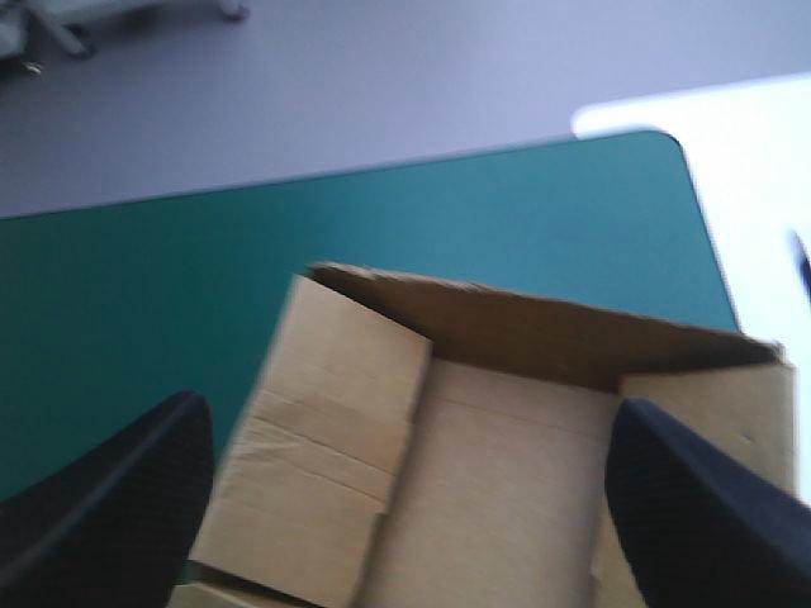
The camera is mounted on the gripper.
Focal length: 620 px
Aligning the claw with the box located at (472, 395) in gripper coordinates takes 4.7 centimetres right and 16.8 centimetres down.
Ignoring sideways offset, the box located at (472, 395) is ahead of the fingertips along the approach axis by 28.8 centimetres.
